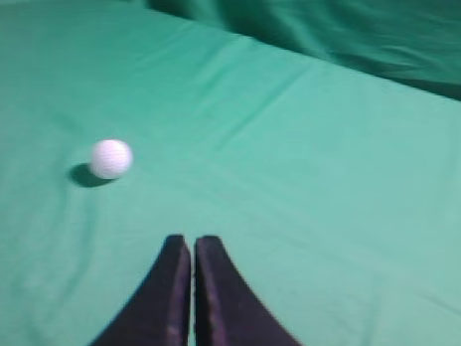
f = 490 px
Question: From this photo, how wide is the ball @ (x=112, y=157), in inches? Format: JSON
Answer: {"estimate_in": 1.6}

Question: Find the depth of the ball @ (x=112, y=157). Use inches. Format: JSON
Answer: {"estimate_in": 19.3}

